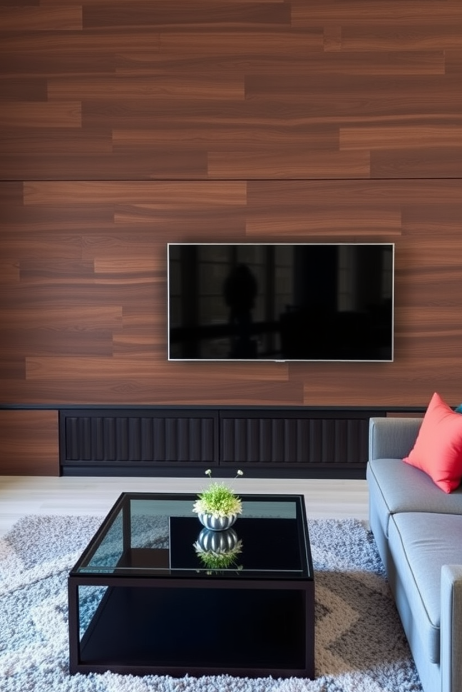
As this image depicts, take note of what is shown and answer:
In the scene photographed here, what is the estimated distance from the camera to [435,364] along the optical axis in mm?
4561

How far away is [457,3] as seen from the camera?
4.35m

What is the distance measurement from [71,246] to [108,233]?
0.88 ft

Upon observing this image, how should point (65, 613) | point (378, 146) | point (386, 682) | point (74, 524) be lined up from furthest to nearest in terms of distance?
point (378, 146), point (74, 524), point (65, 613), point (386, 682)

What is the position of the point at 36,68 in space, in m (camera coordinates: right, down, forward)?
(-1.32, -1.88, 4.50)

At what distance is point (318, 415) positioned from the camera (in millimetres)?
4604

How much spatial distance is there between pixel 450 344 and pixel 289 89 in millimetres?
2044

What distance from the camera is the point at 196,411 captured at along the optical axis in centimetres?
465

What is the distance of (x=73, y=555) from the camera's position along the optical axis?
330cm

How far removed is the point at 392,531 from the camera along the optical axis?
2.70 m

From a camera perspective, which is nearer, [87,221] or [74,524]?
[74,524]

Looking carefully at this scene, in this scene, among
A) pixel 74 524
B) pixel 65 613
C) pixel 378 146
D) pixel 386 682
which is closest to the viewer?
pixel 386 682

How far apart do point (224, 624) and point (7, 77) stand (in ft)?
12.4

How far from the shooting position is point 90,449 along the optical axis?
185 inches

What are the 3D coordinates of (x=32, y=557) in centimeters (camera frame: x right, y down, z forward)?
(-96, 102, 327)

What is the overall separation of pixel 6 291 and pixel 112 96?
5.02 ft

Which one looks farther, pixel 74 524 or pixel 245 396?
pixel 245 396

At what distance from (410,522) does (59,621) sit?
144 cm

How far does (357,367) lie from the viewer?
4599 millimetres

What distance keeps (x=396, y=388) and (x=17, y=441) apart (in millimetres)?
2653

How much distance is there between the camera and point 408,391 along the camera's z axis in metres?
4.58

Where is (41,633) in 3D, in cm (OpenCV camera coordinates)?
(-72, 110, 261)

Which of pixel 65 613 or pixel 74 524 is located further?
pixel 74 524
